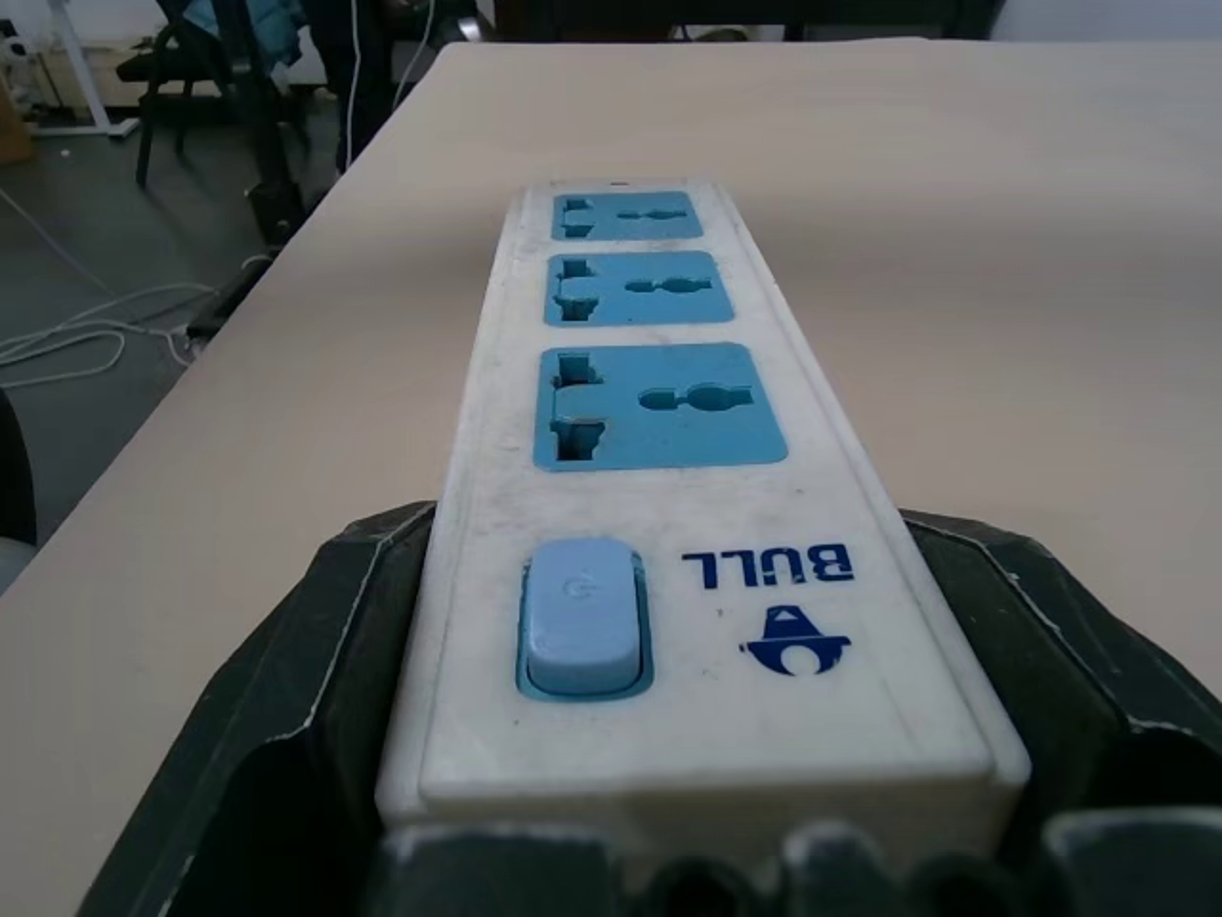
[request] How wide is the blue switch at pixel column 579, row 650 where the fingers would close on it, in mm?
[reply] About 11 mm
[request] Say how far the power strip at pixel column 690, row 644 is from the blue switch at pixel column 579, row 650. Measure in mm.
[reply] About 11 mm
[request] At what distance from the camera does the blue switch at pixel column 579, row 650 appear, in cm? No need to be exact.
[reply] About 7 cm
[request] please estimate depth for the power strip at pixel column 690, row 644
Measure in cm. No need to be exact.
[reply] About 7 cm
